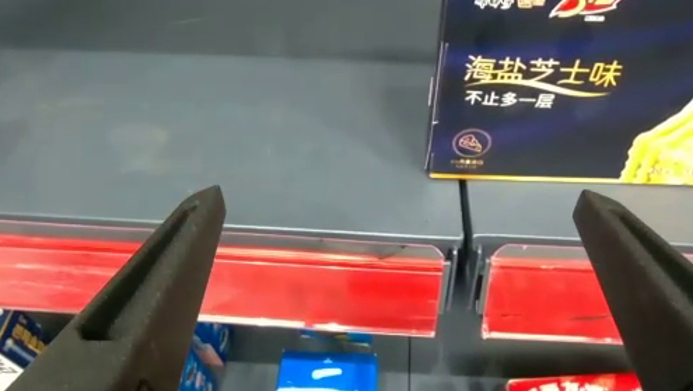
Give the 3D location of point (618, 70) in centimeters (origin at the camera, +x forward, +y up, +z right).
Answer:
(17.5, 4.9, 10.7)

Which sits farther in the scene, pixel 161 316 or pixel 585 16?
pixel 585 16

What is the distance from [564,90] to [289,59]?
0.180 meters

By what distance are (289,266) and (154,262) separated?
0.404ft

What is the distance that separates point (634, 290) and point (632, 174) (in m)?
0.143

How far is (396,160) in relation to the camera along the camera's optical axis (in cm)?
23.7

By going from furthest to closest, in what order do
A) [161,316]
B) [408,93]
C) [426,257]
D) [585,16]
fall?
[408,93] → [426,257] → [585,16] → [161,316]

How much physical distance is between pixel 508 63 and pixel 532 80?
13 millimetres

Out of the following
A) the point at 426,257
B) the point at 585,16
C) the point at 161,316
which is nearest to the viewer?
the point at 161,316

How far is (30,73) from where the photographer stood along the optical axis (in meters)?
0.301

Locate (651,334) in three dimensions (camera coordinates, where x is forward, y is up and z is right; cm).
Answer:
(8.7, -2.8, 6.2)

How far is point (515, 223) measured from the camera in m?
0.204

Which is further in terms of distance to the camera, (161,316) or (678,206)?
(678,206)

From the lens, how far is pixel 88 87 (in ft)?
0.951

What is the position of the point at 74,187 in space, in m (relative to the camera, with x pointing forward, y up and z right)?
(0.236, 0.004, -0.136)

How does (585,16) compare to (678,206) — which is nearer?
(585,16)

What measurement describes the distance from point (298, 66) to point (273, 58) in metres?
0.020

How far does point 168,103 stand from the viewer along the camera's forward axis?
27.7 cm

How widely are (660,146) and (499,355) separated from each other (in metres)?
0.443

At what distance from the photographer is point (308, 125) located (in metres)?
0.259

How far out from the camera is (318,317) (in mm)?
229

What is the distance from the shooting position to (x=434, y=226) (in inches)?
8.20

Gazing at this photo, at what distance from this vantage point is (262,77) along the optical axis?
291mm
